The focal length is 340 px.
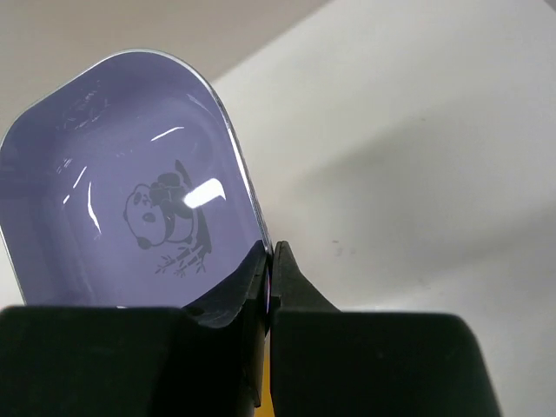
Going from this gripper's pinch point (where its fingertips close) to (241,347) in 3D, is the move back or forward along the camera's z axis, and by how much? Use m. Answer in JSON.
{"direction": "back", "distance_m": 0.097}

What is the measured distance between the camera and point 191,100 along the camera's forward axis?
178 millimetres

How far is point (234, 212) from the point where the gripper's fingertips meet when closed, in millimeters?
40

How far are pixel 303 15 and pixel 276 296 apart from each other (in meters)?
0.444

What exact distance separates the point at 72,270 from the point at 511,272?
0.338m

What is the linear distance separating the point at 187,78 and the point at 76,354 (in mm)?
154

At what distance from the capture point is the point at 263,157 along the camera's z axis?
16.85 inches

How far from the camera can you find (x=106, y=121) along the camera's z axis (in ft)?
0.614

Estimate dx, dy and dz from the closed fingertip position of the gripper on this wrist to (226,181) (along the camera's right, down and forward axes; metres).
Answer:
(-0.025, -0.032, 0.030)

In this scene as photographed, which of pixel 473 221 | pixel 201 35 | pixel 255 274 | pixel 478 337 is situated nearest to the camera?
pixel 255 274

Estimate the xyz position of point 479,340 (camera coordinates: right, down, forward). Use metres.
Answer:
(0.169, 0.117, 0.295)

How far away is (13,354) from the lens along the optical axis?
31 millimetres

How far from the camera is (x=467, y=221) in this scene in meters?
0.320

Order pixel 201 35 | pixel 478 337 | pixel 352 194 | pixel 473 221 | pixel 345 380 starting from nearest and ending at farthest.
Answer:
pixel 345 380 → pixel 478 337 → pixel 473 221 → pixel 352 194 → pixel 201 35

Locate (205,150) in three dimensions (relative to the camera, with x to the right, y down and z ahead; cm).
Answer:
(-4.3, -2.9, 18.1)

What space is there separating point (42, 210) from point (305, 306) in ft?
0.597

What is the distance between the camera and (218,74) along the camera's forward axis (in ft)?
1.541

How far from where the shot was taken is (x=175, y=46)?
16.10 inches

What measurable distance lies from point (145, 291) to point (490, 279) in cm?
28.5

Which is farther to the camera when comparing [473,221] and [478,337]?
[473,221]

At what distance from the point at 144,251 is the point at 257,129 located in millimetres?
284

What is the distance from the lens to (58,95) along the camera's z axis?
0.552 ft

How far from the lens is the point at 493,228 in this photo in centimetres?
31.1

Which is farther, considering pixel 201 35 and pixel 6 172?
pixel 201 35

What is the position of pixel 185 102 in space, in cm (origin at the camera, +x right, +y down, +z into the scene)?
(-5.3, -5.5, 17.9)

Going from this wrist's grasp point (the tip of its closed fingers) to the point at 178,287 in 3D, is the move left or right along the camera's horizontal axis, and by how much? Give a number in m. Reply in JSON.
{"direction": "left", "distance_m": 0.053}

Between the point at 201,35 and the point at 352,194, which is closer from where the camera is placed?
the point at 352,194
